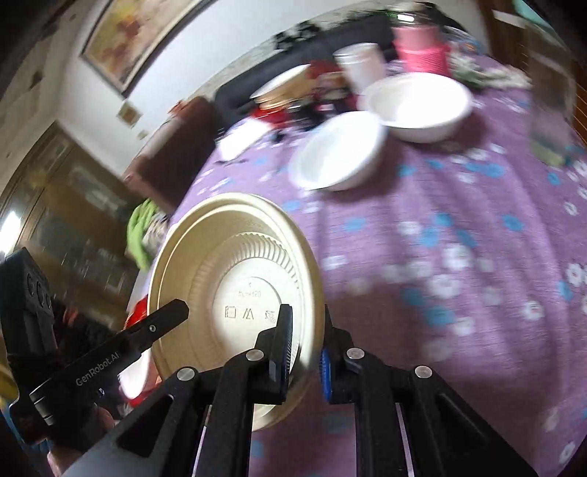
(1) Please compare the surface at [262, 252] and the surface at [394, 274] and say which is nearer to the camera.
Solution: surface at [262, 252]
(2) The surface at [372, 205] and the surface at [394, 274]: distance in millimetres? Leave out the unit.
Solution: 86
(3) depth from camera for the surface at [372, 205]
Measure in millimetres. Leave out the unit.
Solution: 236
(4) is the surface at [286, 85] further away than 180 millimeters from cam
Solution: yep
